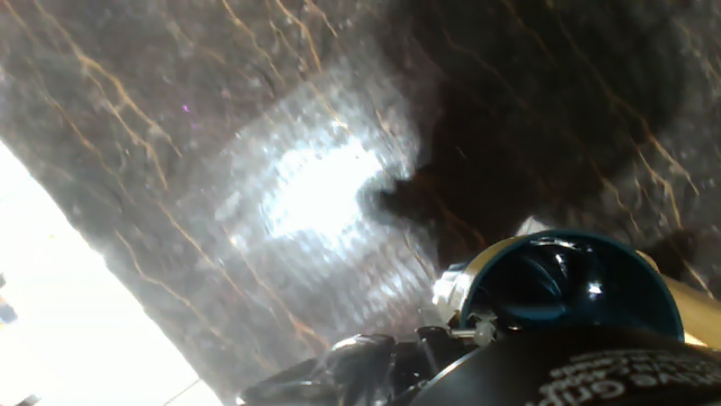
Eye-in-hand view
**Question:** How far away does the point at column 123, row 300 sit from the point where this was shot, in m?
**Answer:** 0.399 m

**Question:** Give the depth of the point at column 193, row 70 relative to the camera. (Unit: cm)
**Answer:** 37.6 cm

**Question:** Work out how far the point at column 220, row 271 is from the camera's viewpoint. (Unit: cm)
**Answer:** 39.6 cm

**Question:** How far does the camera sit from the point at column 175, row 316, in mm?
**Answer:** 401 mm

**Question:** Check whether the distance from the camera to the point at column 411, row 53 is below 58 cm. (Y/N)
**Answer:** Y

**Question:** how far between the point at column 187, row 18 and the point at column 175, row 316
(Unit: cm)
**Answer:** 22.5 cm

